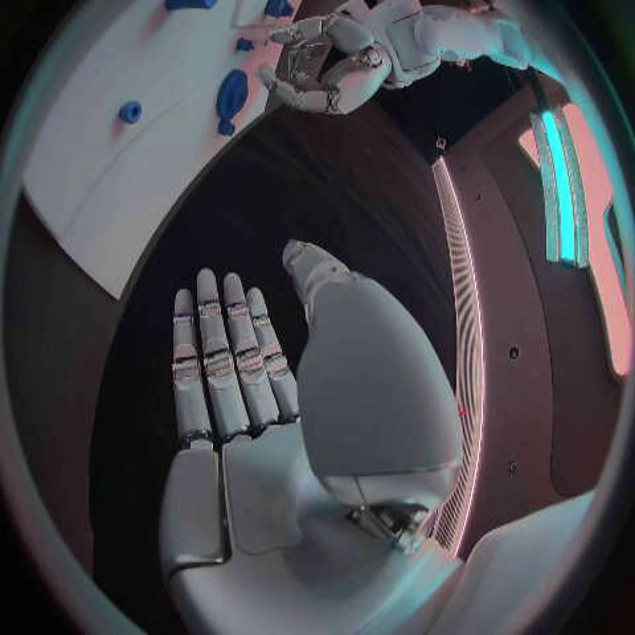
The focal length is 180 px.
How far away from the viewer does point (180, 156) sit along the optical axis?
139mm

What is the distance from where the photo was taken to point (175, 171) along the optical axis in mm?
143

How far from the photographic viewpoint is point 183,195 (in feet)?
0.591

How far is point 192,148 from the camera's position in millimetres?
150

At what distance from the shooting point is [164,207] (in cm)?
15.4

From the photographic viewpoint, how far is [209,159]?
19.8cm
